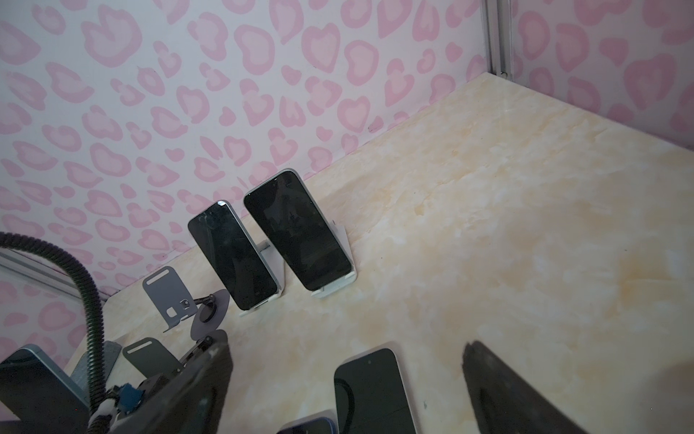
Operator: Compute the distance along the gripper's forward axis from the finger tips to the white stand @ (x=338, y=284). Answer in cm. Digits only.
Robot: 18.9
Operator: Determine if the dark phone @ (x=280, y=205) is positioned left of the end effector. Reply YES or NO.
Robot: YES
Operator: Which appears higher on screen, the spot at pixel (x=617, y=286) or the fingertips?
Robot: the spot at pixel (x=617, y=286)
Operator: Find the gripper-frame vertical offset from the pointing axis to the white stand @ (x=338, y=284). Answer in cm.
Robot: down: 12.8
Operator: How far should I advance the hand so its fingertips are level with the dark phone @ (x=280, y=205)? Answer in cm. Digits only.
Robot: 19.4
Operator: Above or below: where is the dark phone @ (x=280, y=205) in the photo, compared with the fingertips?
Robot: above
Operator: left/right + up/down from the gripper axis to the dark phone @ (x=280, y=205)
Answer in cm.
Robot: left: 7.5, down: 2.5
